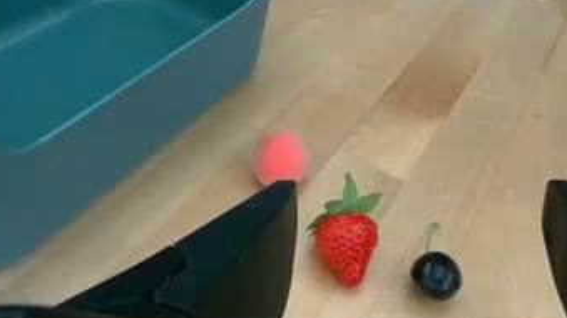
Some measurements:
Which way in the image should the strawberry at <343, 228> be dragged so it ends up nearer the dark cherry at <435, 270>, left or right?
right
Suppose the image is mirrored top-to-bottom; is the strawberry at <343, 228> then positioned lower in it than the pink ball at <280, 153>?
no
Turn the picture upside down. Is the dark cherry at <435, 270> now to the left or right of the pink ball?
left
Which of left or right would make the claim 'the pink ball isn't on the gripper's ___' a lie, judging by the camera view?
left
